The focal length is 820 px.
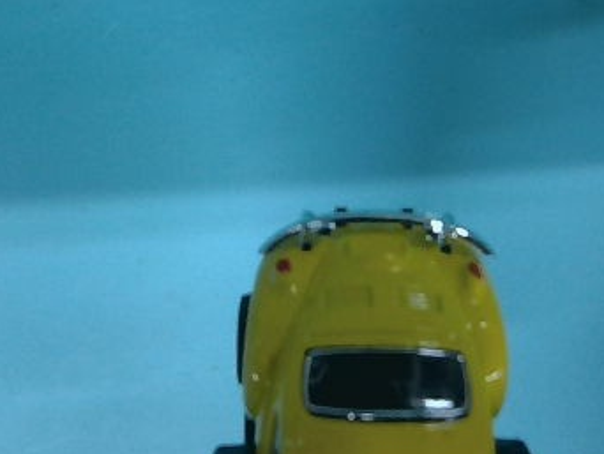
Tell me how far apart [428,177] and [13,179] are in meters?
0.11

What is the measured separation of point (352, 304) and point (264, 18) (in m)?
0.10

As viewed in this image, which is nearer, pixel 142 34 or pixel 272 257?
pixel 272 257

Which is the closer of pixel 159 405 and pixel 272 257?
pixel 272 257

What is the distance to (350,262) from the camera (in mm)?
146

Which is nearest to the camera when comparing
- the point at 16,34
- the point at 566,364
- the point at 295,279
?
the point at 295,279

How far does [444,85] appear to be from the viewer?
0.713ft

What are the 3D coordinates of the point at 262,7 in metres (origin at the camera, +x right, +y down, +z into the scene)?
(-0.010, -0.057, 0.213)

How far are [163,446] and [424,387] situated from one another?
0.410 ft

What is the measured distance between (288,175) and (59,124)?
0.06 metres

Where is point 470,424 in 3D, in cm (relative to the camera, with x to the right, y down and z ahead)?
(2.7, 3.2, 13.5)

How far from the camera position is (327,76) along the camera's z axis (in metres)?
0.22

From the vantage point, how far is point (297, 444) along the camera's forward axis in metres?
0.13

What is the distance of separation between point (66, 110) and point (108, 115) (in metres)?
0.01

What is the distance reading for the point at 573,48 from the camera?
215mm

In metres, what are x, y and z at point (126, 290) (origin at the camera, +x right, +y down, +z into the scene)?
(-0.048, 0.017, 0.228)

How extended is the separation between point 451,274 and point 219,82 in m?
0.10

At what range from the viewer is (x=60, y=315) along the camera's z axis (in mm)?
229

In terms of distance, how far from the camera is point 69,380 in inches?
9.17

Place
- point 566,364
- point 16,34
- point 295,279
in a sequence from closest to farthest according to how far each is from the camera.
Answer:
1. point 295,279
2. point 16,34
3. point 566,364

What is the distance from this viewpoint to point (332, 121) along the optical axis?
21.9 centimetres

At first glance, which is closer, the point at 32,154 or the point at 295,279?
the point at 295,279

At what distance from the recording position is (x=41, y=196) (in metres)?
0.22
